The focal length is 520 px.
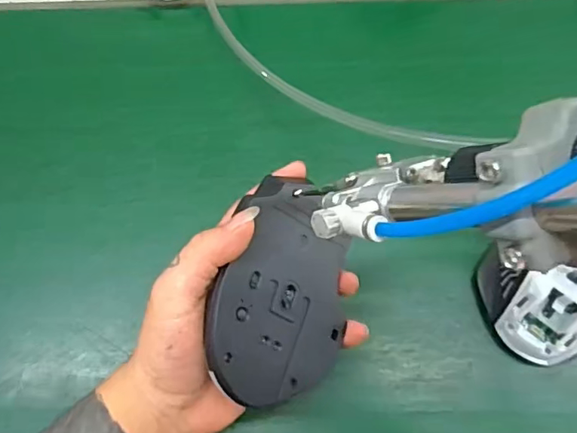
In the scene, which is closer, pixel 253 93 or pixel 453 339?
pixel 453 339

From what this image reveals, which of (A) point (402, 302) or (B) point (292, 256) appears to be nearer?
(B) point (292, 256)

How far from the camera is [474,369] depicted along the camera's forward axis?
1.235 ft

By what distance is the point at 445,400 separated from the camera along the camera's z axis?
0.371 metres

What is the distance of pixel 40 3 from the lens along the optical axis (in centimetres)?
42.1

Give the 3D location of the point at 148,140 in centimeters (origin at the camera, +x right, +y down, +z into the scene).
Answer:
(-11.3, -6.1, 40.0)

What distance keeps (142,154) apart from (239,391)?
207mm

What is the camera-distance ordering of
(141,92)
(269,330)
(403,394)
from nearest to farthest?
(269,330)
(403,394)
(141,92)

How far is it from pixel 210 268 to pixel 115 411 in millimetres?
91

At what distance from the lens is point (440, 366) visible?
37.6 cm

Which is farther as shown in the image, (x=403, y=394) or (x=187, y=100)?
(x=187, y=100)

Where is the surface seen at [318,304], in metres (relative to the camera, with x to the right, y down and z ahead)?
(0.012, 0.044, 0.289)

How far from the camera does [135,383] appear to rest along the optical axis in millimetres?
268

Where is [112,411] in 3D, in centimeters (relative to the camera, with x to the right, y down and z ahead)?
(-9.2, 9.9, 26.9)

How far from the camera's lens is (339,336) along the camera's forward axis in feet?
0.965

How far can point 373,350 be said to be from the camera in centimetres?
37.4

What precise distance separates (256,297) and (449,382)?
0.167 metres

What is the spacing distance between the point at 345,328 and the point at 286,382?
0.044m

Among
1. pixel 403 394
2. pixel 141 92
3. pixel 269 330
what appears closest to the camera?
pixel 269 330

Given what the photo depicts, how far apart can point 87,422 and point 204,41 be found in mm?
317

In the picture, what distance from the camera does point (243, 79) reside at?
1.412 feet

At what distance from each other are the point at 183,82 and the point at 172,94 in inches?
0.64

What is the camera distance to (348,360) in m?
0.370
